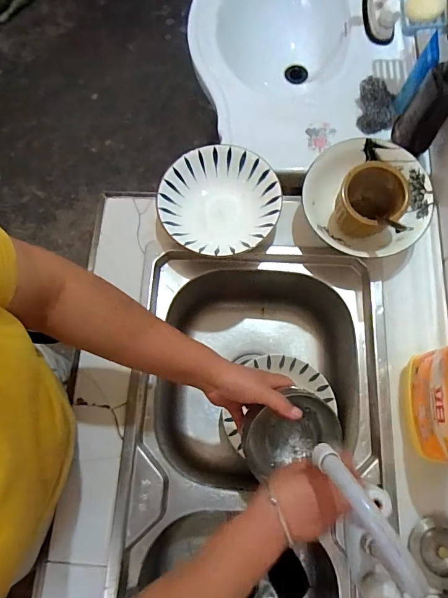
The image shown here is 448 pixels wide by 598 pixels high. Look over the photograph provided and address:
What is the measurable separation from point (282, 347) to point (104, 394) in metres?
0.365

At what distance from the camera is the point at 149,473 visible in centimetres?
57.7

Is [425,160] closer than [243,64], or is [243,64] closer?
[425,160]

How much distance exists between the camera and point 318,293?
77.4 centimetres

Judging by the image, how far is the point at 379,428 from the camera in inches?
22.97

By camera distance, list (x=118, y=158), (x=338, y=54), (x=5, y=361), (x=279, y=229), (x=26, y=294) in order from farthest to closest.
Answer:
(x=118, y=158)
(x=338, y=54)
(x=279, y=229)
(x=26, y=294)
(x=5, y=361)

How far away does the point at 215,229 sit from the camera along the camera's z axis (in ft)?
2.234

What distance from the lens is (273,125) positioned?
798 mm

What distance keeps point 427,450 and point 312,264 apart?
32.9 cm

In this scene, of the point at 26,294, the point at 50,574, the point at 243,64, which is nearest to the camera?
the point at 26,294

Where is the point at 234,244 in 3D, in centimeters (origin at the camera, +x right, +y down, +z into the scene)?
(1.8, -9.1, 65.7)

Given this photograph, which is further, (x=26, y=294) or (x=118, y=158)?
(x=118, y=158)

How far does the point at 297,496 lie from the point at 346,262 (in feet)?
1.325

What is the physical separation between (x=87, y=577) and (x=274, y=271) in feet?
1.751

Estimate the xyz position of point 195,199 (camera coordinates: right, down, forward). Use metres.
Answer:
(-0.051, -0.177, 0.699)

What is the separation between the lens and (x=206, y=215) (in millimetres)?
695

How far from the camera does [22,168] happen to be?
1679 millimetres

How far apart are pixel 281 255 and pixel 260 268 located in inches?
1.65

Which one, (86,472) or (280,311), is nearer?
(86,472)

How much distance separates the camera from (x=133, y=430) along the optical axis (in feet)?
1.959

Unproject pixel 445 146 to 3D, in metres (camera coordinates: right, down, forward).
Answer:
(0.390, -0.268, 0.689)

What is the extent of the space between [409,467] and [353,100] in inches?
27.67

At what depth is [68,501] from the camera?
574mm
